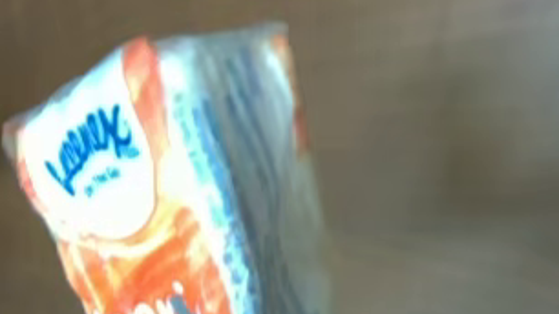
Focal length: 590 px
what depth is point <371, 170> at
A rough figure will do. 0.31 m
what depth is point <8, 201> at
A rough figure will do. 0.42 m
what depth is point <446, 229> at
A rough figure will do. 0.29 m
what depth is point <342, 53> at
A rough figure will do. 0.31 m
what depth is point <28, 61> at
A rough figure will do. 0.41 m
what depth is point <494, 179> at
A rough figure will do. 0.28 m
